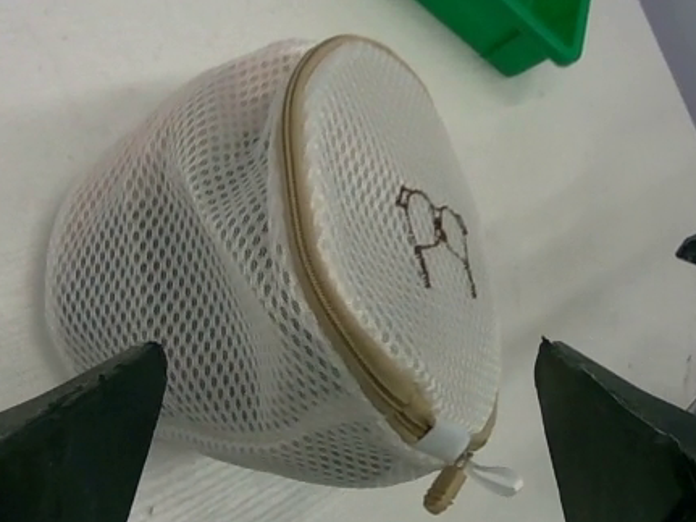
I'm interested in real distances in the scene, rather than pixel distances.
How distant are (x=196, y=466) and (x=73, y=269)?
0.110m

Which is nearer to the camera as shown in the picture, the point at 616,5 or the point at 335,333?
the point at 335,333

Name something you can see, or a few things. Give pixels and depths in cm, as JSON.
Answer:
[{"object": "laundry bag", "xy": [272, 254], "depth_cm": 19.1}]

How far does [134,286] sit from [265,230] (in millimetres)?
68

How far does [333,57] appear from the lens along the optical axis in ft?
0.713

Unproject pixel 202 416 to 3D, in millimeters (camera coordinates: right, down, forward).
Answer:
(-51, 54, 227)

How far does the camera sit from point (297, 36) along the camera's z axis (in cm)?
39.8

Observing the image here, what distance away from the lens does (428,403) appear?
0.198 metres

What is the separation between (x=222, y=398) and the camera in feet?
0.714

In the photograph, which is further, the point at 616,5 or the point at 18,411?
the point at 616,5

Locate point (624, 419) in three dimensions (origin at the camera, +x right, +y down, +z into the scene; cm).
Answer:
(4.2, 2.4, 9.4)

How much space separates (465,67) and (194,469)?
34.6cm

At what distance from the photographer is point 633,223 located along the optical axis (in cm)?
55.3

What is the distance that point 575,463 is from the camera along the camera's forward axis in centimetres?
11.7

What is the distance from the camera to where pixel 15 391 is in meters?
0.273

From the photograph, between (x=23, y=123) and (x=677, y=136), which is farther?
(x=677, y=136)

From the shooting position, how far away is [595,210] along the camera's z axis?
1.724 feet

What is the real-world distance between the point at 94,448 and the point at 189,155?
0.423ft
